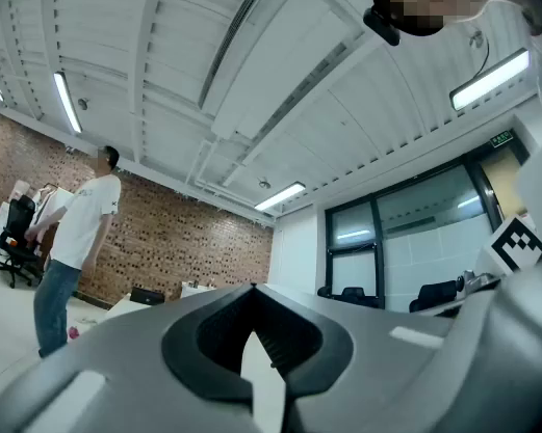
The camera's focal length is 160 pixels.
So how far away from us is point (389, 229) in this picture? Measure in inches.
Roughly 86.2 in from the viewpoint.
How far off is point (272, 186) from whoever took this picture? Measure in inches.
The depth is 120.8 in.
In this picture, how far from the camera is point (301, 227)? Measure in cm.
About 324.3 cm from the camera.
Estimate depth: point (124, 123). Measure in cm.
Approximately 165.3 cm.
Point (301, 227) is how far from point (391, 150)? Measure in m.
About 2.111 m.
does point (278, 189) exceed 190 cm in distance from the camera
Yes
